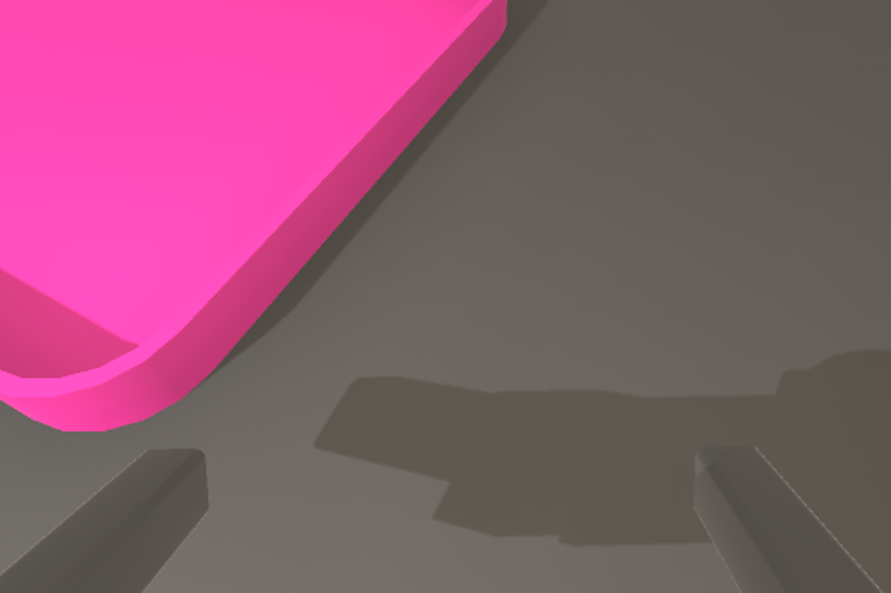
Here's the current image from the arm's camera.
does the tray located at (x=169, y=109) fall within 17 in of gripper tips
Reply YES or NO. YES
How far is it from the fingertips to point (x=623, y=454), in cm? 5.7 cm
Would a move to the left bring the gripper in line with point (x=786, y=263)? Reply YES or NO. NO
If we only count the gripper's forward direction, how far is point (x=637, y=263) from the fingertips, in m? 0.079 m
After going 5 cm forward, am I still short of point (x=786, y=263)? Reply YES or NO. YES
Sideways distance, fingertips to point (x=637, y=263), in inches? 2.2 in to the right
